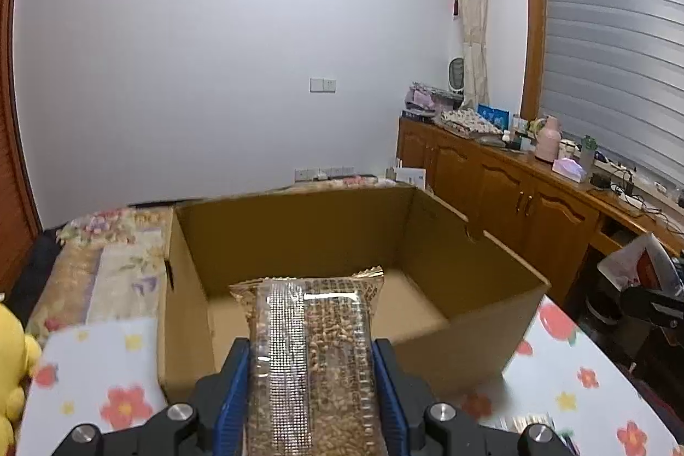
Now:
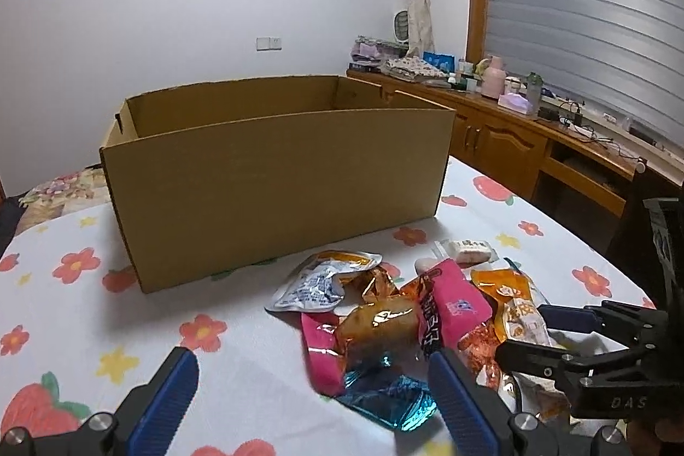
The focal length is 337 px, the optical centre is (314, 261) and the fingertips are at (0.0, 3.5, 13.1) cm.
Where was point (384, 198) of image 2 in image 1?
[458, 371]
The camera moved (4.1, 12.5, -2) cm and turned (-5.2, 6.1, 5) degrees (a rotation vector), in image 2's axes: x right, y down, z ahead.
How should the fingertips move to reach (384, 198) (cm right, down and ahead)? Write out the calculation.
Match in image 1: (458, 371)
Lens distortion: too large to triangulate
Estimated depth: about 30.1 cm
Right of the camera: about 6.4 cm
Down from the camera: about -5.9 cm
From the fingertips = (right, down, depth) - fingertips = (6.4, -5.9, 30.1) - (0.0, 3.5, 13.1) = (6.4, -9.4, 17.0) cm
Between the fingers? no
